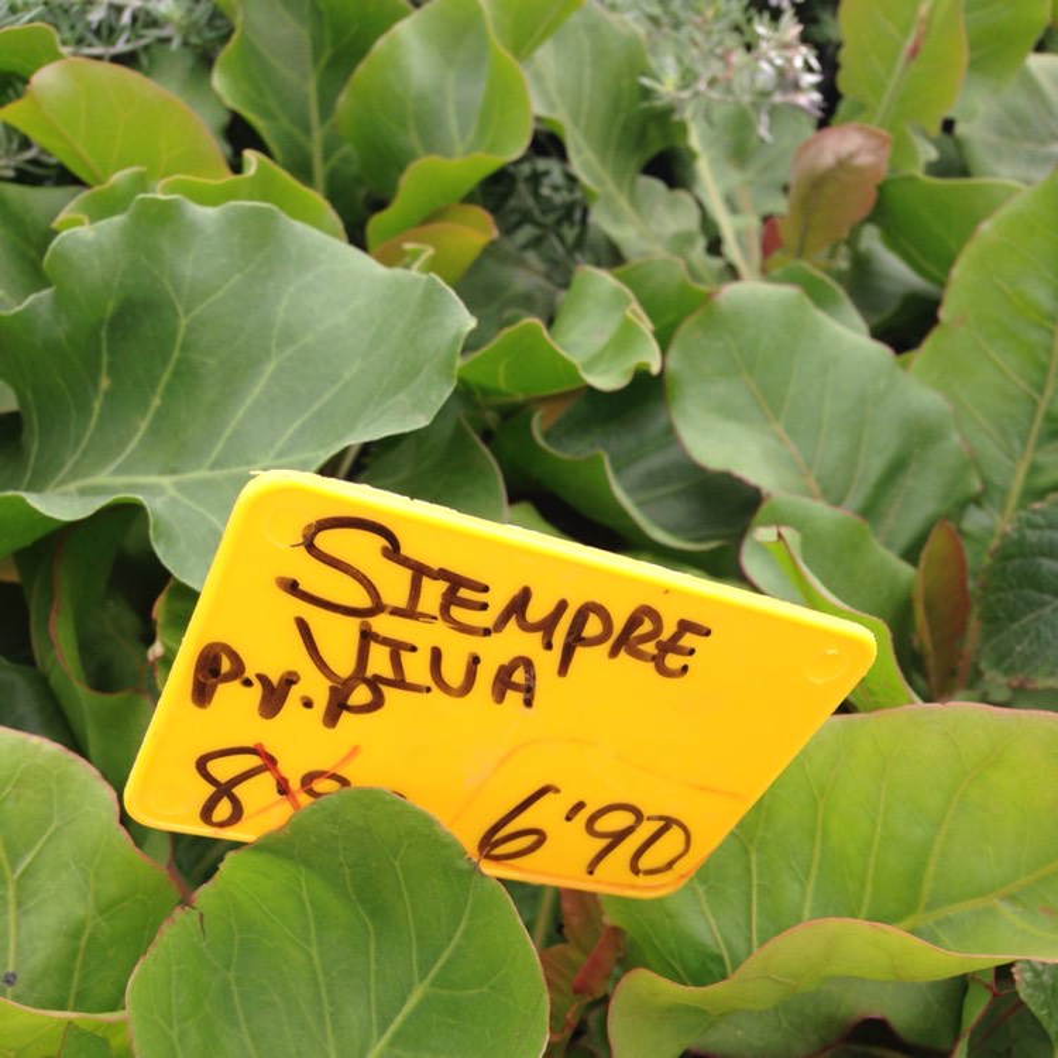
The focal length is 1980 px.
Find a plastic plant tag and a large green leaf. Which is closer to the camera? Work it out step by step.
Plastic plant tag: at (481, 686), depth ≈ 26.7 cm
Large green leaf: at (813, 414), depth ≈ 36.8 cm
Depths: 26.7 < 36.8
Closer to the camera: plastic plant tag
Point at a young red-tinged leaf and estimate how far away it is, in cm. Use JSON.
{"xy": [941, 608], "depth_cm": 35.7}
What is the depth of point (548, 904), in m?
0.33
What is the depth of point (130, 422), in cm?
32.1
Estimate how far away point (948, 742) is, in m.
0.29
